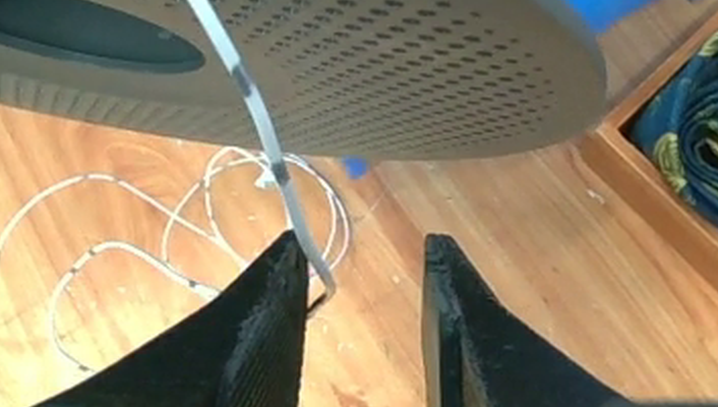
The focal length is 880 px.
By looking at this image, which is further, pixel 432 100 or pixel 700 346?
pixel 700 346

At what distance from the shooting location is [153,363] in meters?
0.093

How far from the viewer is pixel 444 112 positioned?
0.504ft

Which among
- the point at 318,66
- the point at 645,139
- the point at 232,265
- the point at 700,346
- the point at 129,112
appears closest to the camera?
the point at 318,66

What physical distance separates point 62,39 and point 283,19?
70mm

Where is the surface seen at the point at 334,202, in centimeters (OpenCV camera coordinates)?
(-1.1, -0.1, 42.9)

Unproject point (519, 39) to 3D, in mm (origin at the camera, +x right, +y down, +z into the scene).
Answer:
(21, -21, 111)

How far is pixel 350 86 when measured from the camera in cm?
14.6

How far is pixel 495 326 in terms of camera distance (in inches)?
4.03

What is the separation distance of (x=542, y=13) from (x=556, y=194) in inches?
12.82

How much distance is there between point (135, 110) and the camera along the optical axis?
0.203 m

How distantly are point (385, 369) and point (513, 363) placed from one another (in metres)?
0.324

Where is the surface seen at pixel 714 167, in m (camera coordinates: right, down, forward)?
(0.157, -0.016, 0.377)

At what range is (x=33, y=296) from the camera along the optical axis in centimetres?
43.4

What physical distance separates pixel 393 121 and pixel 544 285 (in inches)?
10.41

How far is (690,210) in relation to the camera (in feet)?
1.184

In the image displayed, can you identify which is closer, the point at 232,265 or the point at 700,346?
the point at 700,346

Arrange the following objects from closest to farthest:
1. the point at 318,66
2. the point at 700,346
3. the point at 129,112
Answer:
the point at 318,66, the point at 129,112, the point at 700,346

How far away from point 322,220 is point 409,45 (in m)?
0.309

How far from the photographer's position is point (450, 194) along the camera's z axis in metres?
0.425

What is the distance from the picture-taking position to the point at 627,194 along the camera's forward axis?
0.401 metres

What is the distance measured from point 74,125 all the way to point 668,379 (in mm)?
314
